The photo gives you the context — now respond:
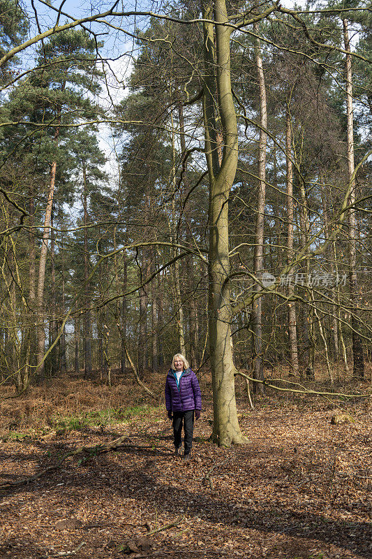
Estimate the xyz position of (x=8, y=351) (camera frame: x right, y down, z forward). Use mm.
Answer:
(-6847, 2790, 16375)

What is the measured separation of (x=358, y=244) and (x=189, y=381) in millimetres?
4939

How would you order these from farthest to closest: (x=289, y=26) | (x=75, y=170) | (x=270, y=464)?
(x=75, y=170) > (x=289, y=26) > (x=270, y=464)

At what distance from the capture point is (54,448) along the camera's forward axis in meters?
8.11

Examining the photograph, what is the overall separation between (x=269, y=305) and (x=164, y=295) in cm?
434

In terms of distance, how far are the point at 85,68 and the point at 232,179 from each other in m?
3.00

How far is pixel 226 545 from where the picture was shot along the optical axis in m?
3.89

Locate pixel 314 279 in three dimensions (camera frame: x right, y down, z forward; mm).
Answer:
(2456, 7, 8109)

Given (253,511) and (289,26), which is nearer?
(253,511)

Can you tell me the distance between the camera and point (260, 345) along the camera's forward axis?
12250 millimetres

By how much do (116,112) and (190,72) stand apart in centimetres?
264

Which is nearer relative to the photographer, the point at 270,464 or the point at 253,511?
the point at 253,511

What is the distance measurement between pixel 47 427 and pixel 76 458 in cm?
331

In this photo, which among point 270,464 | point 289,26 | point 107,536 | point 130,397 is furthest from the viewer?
point 130,397

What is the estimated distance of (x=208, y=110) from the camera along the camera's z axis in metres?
7.68

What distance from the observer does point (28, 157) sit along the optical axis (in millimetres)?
15117

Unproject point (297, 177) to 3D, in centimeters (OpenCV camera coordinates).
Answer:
(230, -209, 872)

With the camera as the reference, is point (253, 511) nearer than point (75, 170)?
Yes

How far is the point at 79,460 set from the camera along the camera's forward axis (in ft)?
23.0

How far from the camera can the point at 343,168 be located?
14734 millimetres

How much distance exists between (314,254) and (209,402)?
7.33m

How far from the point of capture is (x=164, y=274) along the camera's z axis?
9.90 meters

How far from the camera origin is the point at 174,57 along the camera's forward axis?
7820 millimetres
